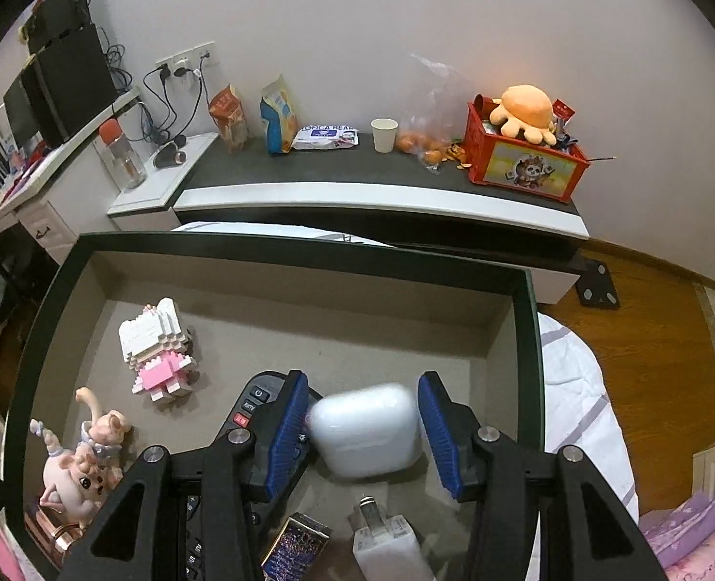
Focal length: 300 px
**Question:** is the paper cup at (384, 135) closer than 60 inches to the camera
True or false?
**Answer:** True

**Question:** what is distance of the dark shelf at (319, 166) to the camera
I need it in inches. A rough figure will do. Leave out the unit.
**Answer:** 30

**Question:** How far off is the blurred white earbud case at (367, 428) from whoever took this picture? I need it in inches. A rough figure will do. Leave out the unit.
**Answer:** 4

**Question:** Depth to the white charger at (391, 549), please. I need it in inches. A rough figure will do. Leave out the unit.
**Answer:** 3

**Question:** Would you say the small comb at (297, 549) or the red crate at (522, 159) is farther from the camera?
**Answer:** red crate

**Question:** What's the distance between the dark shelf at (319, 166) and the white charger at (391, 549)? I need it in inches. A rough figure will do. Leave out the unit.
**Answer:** 32

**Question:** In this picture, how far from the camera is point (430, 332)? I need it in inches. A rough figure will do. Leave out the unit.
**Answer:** 6

